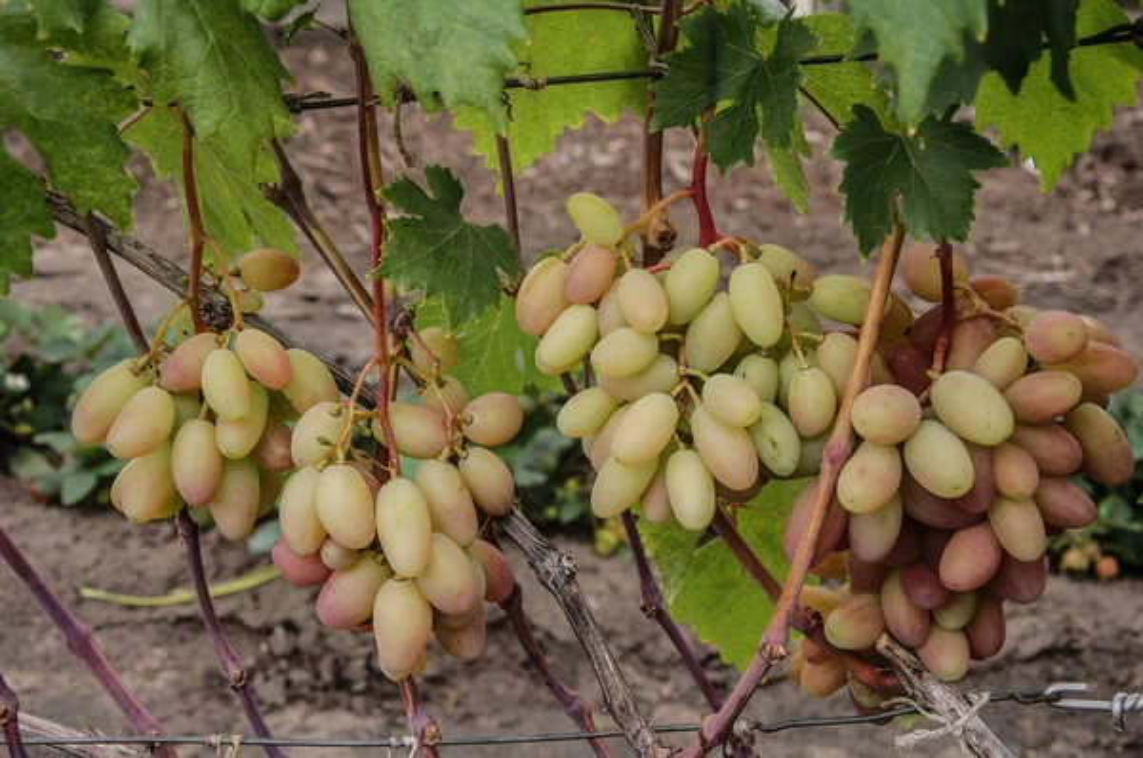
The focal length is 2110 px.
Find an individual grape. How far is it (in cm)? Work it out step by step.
Position in the image: (197, 461)
Edges: (195, 419), (197, 505)
Size in the image = √((197 - 195)² + (505 - 419)²) = 86 px
Physical size ≈ 3.0 cm
Depth = focal length × physical size / size in the image = 2110 × 3.0 / 86 = 73.6 cm
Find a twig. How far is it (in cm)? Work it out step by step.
Position in the image: (115, 284)
Edges: (84, 216), (143, 353)
Size in the image = √((143 - 84)² + (353 - 216)²) = 149 px
Physical size ≈ 5.5 cm
Depth = focal length × physical size / size in the image = 2110 × 5.5 / 149 = 77.9 cm
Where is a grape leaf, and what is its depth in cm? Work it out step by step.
Position in the image: (721, 574)
Edges: (696, 633), (774, 480)
Size in the image = √((774 - 696)² + (633 - 480)²) = 172 px
Physical size ≈ 7.1 cm
Depth = focal length × physical size / size in the image = 2110 × 7.1 / 172 = 87.1 cm
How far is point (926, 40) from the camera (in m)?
0.616
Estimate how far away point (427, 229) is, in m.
0.747
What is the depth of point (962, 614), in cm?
72.0
